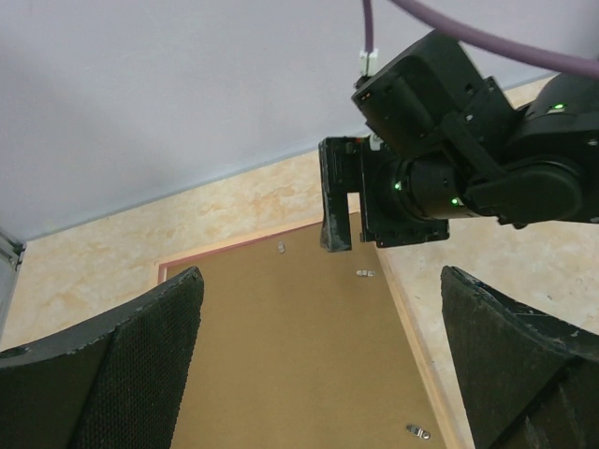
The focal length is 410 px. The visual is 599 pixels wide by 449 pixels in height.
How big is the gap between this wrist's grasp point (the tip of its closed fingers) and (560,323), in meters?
0.08

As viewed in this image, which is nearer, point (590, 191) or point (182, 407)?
point (590, 191)

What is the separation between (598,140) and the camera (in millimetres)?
171

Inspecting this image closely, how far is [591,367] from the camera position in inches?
2.45

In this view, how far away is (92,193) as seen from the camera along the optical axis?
0.72 m

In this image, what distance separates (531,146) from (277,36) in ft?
1.61

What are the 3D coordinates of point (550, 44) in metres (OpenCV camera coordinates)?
(0.466, -0.334, 0.717)

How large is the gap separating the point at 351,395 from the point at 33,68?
58.7 cm

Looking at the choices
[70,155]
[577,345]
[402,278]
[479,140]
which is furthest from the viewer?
[70,155]

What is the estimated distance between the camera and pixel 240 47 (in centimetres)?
59.8

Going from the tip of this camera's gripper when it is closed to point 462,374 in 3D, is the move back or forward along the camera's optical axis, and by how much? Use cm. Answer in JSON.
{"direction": "back", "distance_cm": 2.8}

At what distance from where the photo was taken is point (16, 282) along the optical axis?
0.69 metres

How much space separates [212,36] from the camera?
58.0cm

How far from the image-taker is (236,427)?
17.90 inches

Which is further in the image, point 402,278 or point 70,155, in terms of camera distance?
point 70,155

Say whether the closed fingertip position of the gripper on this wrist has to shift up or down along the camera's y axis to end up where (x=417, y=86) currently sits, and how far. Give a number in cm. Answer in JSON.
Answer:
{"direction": "up", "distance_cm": 9.7}

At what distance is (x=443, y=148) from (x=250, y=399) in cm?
37.0

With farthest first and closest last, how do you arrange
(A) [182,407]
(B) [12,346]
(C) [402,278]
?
1. (B) [12,346]
2. (C) [402,278]
3. (A) [182,407]

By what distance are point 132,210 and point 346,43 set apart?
0.46 m

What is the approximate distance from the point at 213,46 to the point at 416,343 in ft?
1.61

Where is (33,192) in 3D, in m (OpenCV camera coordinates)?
(-0.440, -0.053, 0.689)

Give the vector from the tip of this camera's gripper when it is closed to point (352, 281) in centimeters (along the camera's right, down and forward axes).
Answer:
(6.4, 5.7, 39.6)

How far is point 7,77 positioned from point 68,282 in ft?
1.00

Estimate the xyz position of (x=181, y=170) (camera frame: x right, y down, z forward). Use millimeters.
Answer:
(-208, -95, 725)

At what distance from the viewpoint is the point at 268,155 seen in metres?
0.74

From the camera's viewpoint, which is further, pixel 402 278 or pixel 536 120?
pixel 402 278

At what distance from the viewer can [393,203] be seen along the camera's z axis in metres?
0.32
